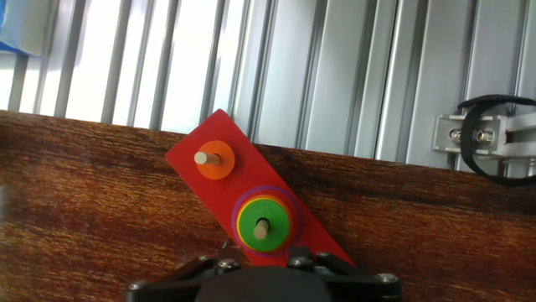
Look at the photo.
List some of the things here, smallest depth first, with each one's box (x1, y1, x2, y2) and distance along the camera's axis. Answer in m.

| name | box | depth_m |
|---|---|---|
| green ring | [238, 199, 290, 253] | 0.258 |
| metal bracket | [432, 112, 536, 159] | 0.263 |
| orange ring | [197, 140, 235, 180] | 0.284 |
| red wooden peg board | [166, 110, 352, 266] | 0.291 |
| blue and white object | [0, 0, 54, 56] | 0.292 |

